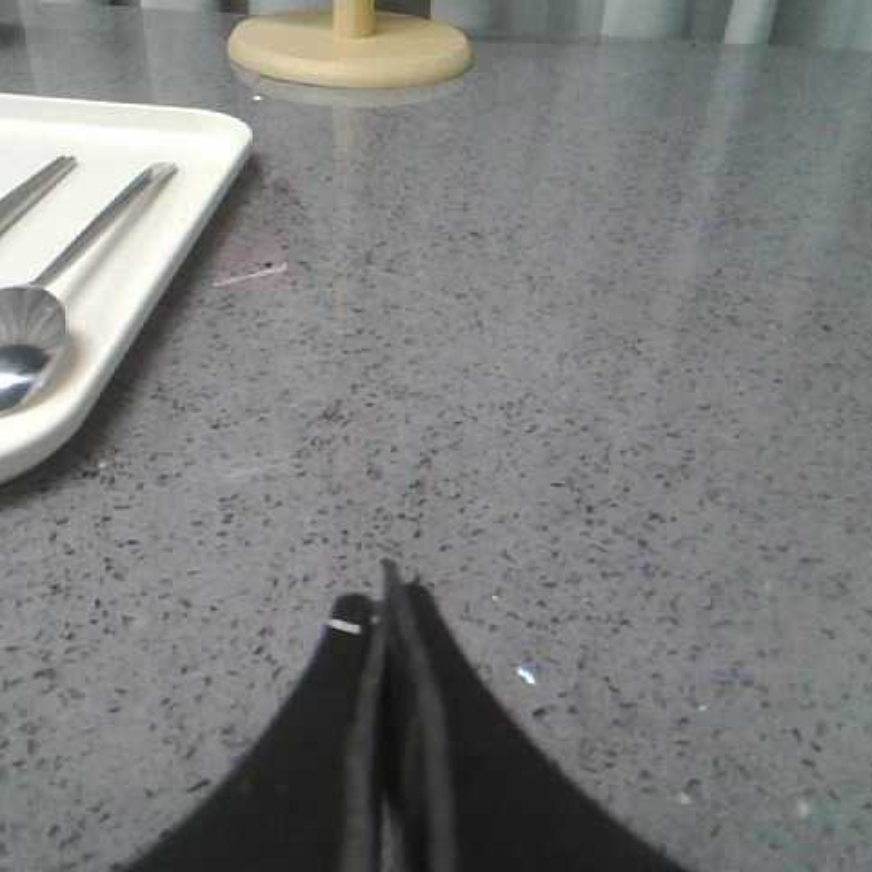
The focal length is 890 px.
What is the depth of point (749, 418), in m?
0.247
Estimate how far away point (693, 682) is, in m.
0.173
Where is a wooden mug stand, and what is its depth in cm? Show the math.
Position in the image: (349, 44)
Endpoints: (229, 43), (467, 43)
Size in the image = 467 − 229 = 238 px
Physical size ≈ 14.1 cm
Distance from the camera = focal length × physical size / size in the image = 890 × 14.1 / 238 = 52.7 cm
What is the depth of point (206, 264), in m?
0.312
